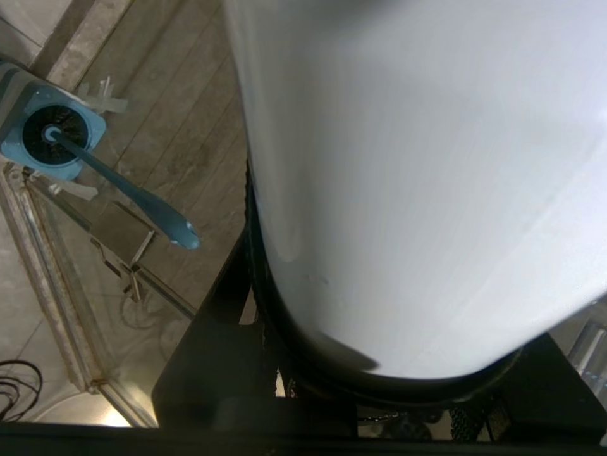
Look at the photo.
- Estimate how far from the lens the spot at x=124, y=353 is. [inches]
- 40.1 inches
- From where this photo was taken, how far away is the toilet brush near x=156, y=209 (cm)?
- 41.8 centimetres
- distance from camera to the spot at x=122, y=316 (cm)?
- 97.4 centimetres
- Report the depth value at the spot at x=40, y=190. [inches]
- 24.2 inches
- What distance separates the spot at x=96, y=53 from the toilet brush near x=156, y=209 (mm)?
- 383 millimetres
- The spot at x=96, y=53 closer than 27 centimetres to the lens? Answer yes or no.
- no
